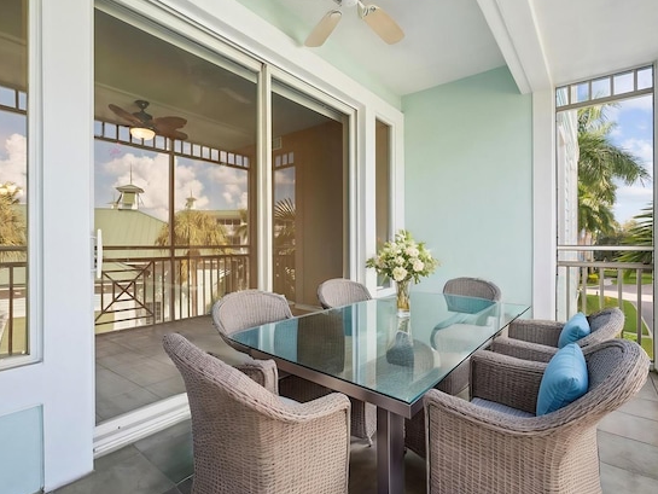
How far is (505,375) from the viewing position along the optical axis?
1558mm

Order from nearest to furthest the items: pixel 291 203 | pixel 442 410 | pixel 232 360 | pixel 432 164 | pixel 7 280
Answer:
pixel 442 410
pixel 7 280
pixel 232 360
pixel 291 203
pixel 432 164

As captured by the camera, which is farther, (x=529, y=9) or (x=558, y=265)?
(x=558, y=265)

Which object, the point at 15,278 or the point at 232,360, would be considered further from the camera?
the point at 232,360

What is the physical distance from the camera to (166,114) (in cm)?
320

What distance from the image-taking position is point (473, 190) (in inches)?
153

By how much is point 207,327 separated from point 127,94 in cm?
227

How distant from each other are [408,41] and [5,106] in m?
3.11

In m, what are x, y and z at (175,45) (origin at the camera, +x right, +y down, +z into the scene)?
(-1.08, -1.42, 2.33)

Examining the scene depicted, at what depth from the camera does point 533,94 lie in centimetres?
350

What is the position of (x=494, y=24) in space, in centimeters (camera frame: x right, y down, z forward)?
(121, -162, 246)

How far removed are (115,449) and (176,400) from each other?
43 centimetres

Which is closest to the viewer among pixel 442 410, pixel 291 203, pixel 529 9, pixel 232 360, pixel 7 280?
pixel 442 410

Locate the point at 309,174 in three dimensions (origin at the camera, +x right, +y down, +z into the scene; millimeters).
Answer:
(-220, -814, 3750)

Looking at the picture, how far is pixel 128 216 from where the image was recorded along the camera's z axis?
310 cm

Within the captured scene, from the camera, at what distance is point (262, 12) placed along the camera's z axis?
256 cm

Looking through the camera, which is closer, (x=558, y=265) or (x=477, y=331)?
(x=477, y=331)

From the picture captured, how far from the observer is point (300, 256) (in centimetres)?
362

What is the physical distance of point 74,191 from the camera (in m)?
1.63

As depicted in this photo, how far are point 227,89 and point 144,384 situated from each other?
2.42 meters

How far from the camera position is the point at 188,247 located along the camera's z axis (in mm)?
3569

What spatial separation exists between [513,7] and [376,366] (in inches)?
97.6

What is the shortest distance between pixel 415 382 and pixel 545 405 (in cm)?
40
